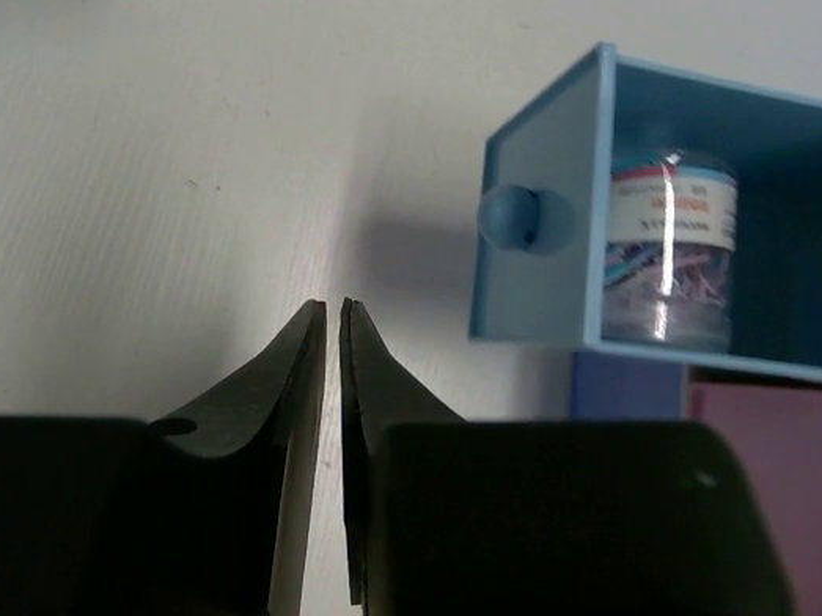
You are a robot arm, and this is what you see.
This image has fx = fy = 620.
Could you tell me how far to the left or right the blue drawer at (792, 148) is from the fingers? It's 14 cm right.
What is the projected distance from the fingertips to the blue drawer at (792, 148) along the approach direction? The blue drawer at (792, 148) is 6 cm ahead.
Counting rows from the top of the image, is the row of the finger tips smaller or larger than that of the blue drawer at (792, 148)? The row number is larger for the finger tips.
